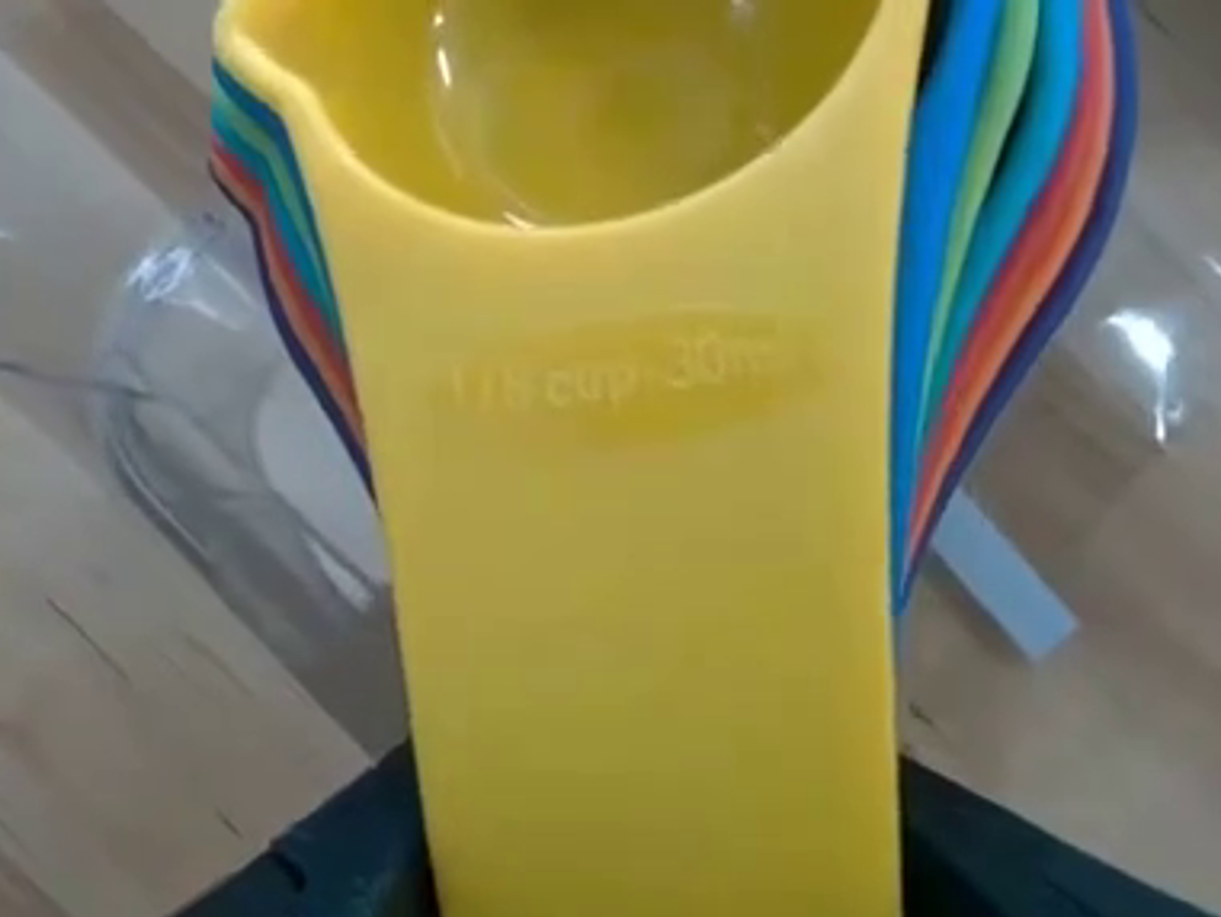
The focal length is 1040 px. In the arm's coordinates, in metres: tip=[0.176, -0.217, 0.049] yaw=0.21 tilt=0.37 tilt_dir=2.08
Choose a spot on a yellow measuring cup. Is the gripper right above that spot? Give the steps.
Yellow measuring cup: at (584, 181)
Spot straight below the gripper: (643, 758)
Gap right in the image ≈ -0.005 m
Gap up in the image ≈ 0.053 m
Image right, in the arm's axes = (cos(yaw), sin(yaw)) = (cos(0.21), sin(0.21)) = (0.978, 0.208)
Image up, in the arm's axes = (-sin(yaw), cos(yaw)) = (-0.208, 0.978)
Move = gap right · image right + gap up · image up = -0.005 · (0.978, 0.208) + 0.053 · (-0.208, 0.978) = (-0.016, 0.051) m
Goal = tip + move = (0.176, -0.217) + (-0.016, 0.051) = (0.160, -0.166) m
Distance to move = √((-0.016)² + 0.051²) = 0.053 m
Lined up (within 0.02 m)? 0.053 ≥ 0.02, so no
